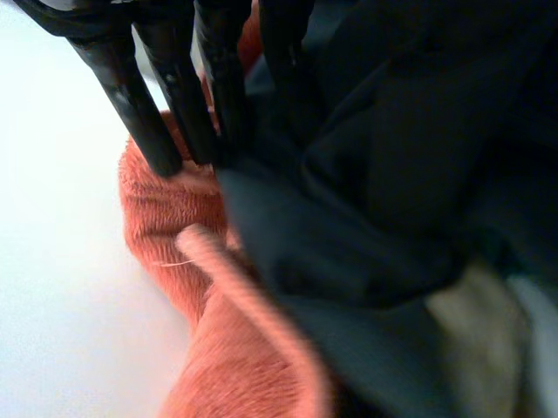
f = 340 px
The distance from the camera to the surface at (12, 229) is 324 mm.
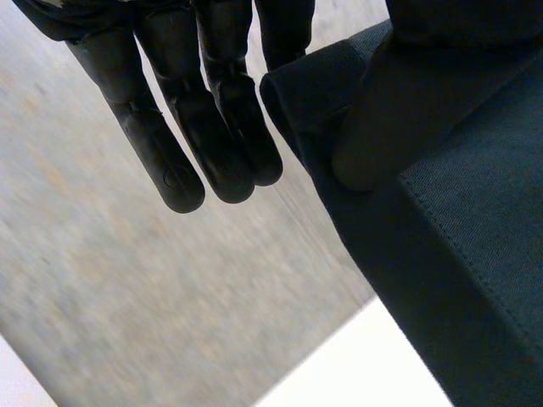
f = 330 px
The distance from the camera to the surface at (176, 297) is 651 mm.
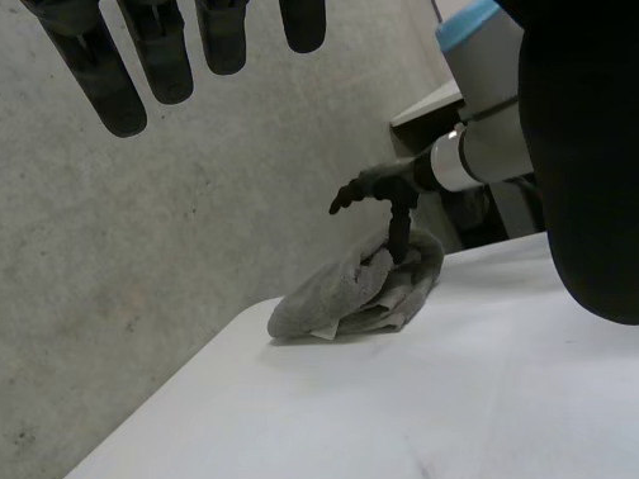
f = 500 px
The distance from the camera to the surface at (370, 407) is 463 mm.
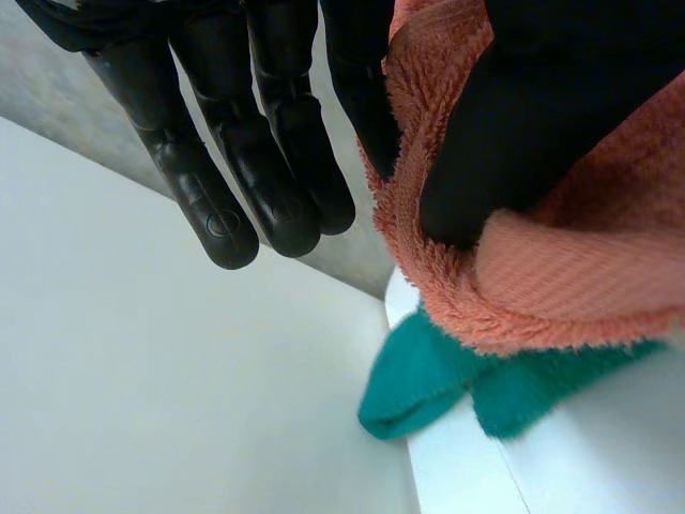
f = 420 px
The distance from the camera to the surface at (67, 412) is 261 mm.
